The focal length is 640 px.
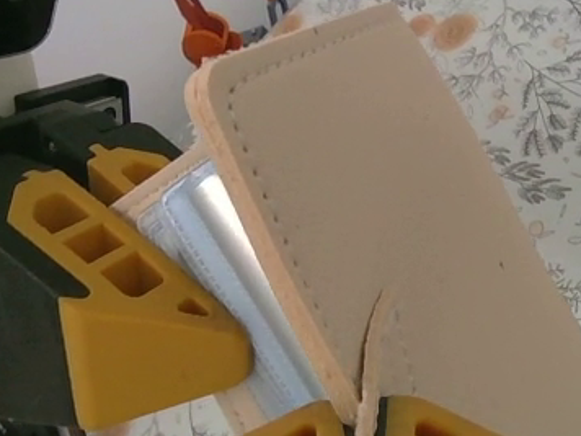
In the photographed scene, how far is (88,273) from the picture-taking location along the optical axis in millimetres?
138

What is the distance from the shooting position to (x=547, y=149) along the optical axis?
0.39 meters

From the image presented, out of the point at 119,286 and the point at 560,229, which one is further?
the point at 560,229

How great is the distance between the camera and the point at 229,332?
0.447 feet

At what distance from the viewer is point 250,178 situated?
0.10 metres

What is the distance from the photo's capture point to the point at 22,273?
13.5 cm

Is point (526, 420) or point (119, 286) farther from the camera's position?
point (119, 286)

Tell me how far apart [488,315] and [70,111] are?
0.414 feet

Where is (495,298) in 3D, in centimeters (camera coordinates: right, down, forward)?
(4.1, 1.6, 12.7)

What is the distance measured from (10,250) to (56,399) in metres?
0.03

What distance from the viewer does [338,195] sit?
10.7 centimetres

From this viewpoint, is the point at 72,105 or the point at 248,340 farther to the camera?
the point at 72,105

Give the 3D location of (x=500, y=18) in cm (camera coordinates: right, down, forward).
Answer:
(16.2, -15.4, 47.6)

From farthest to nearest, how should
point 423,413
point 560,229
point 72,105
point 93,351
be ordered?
point 560,229 > point 72,105 > point 93,351 > point 423,413

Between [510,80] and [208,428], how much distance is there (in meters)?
0.32

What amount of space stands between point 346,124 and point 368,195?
13 millimetres

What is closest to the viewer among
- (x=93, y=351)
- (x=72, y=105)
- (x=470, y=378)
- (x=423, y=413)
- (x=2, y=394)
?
(x=423, y=413)

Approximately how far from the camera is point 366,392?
8.9cm

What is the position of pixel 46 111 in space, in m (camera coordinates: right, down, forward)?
(-0.066, -0.029, 0.183)

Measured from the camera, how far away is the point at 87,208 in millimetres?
151

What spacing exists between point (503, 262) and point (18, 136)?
12.5cm

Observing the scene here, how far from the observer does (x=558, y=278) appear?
0.34 meters

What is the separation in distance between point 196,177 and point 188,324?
0.098 feet
